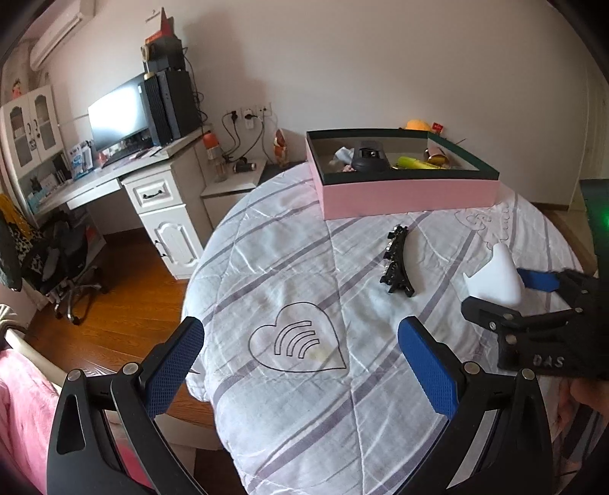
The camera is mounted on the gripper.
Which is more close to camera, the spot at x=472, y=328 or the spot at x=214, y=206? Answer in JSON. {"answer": "spot at x=472, y=328"}
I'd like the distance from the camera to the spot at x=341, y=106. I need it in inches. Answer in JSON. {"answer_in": 44.3}
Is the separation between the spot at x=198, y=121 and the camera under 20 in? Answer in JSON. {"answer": false}
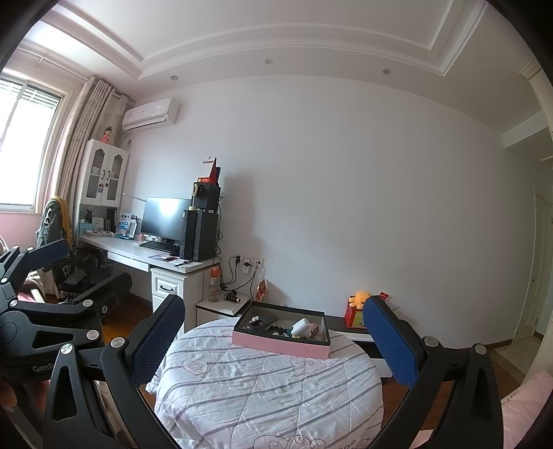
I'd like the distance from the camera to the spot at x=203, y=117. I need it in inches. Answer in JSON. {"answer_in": 72.8}
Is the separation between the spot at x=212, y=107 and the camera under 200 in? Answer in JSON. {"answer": true}
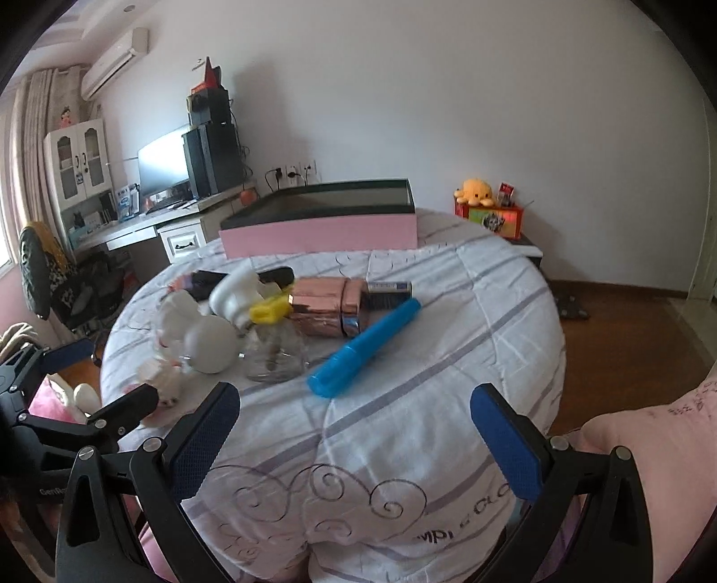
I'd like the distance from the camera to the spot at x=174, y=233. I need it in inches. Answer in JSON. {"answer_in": 41.3}
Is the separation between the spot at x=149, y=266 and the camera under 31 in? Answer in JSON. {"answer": false}
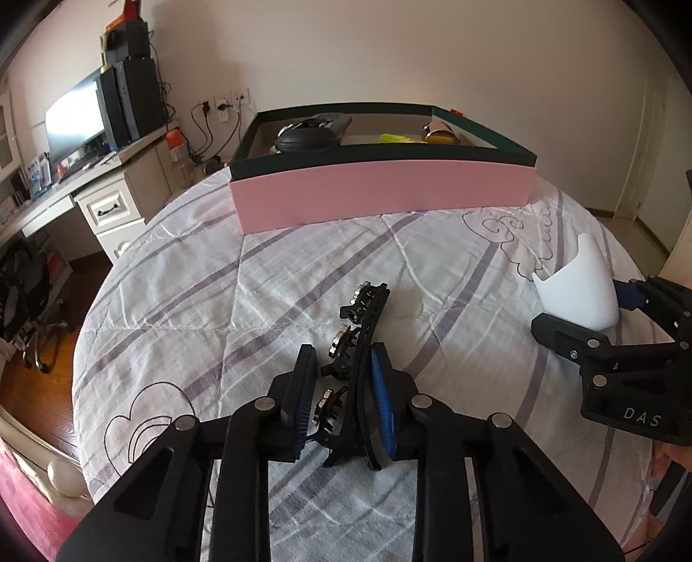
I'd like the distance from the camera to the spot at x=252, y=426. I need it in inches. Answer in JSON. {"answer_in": 2.6}
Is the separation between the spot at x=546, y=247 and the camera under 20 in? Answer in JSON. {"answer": true}
